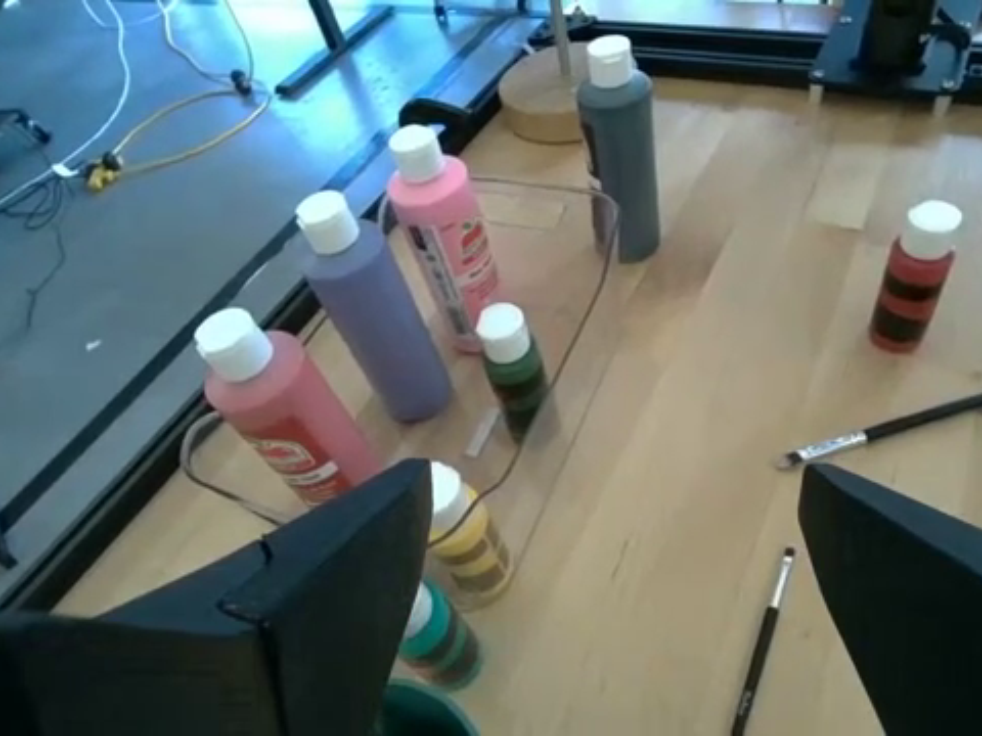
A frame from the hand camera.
Input: When the small green bottle @ (512, 358) is pulled away from the silver ferrule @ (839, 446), which side of the small green bottle @ (512, 358) goes first, left or right?
Output: Left.
Input: If the silver ferrule were pushed a little toward the left edge of the frame, would it get farther from the centre?
Output: No.
